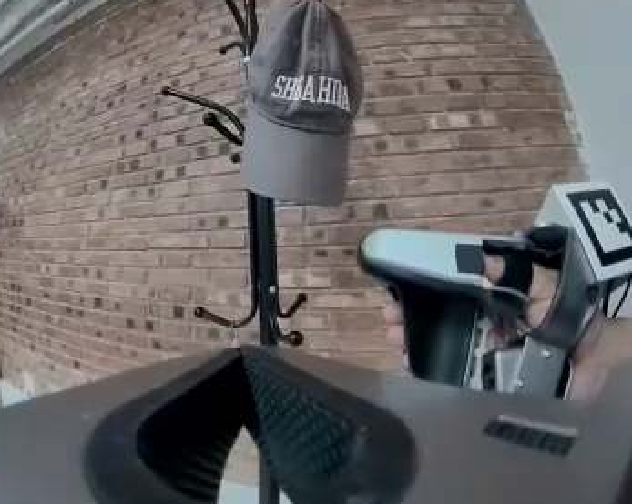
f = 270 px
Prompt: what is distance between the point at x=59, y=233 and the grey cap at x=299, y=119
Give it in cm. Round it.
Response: 125

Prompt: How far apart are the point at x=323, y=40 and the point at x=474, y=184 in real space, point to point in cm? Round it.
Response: 68

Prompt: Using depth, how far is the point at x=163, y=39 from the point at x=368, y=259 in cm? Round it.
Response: 127

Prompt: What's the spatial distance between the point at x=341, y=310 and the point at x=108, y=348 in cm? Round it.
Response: 89

